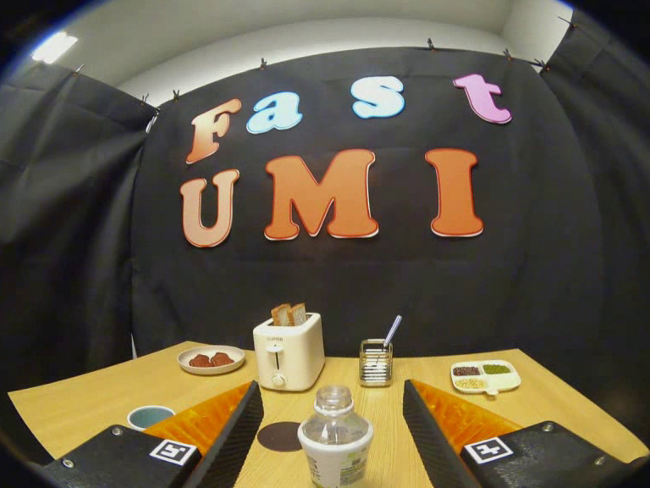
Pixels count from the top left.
[request] I want the one farther from the camera, the spot at [283, 167] or the light wooden worktop at [548, 404].
[reply] The spot at [283, 167].
[request] I wonder if the spot at [134, 134] is further away from the camera than the spot at [375, 200]. Write 1 for yes and 0 for no.
[reply] 1
[request] camera to the spot at [278, 222] distance pls
[reply] 32.2 in.
[request] How far away from the viewer does the spot at [512, 169] sit?
[reply] 26.4 in.
[request] Estimate the distance between the camera and the spot at [169, 218].
[reply] 39.5 in.
